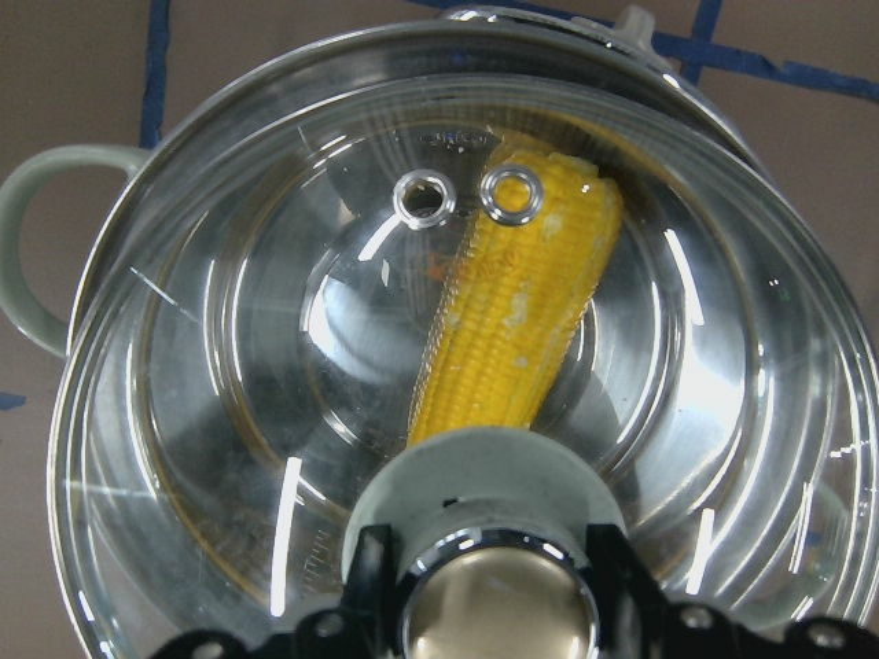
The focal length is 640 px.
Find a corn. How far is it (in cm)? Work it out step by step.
Pixel: (519, 284)
Opposite edges: (445, 283), (574, 333)
Span in pixels = sqrt((574 - 445)^2 + (333 - 283)^2) = 138 px
Real span ≈ 5.2 cm
Distance = focal length * real span / span in pixels = 640 * 5.2 / 138 = 24.1 cm
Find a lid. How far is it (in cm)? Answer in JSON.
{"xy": [257, 335], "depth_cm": 25.3}
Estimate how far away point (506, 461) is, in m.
0.154
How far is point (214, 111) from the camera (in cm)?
17.4
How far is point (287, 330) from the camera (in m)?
0.259
